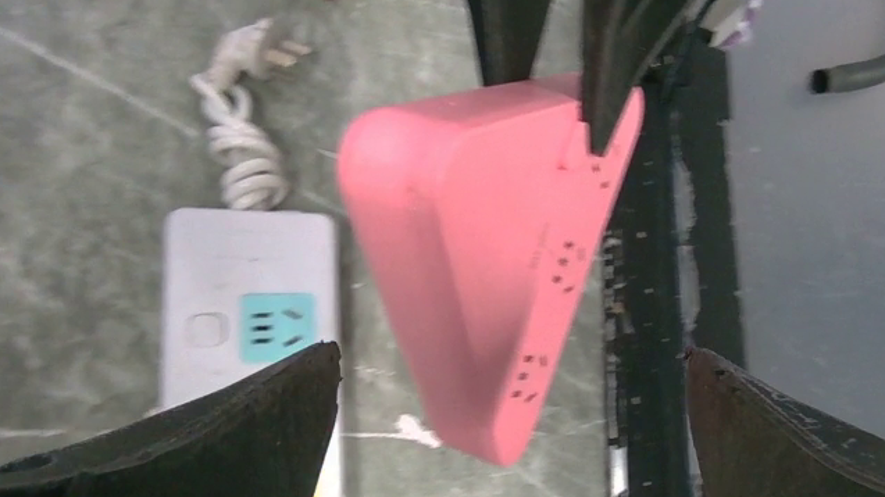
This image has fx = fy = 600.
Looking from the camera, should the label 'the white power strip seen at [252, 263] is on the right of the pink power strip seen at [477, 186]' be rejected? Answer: Yes.
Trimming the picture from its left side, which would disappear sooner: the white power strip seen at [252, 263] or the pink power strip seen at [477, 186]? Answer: The white power strip.
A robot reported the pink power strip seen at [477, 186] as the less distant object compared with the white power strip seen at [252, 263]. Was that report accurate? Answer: Yes.
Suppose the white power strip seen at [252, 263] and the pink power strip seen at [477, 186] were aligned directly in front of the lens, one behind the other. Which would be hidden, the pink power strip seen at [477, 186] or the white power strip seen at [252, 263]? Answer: The white power strip.
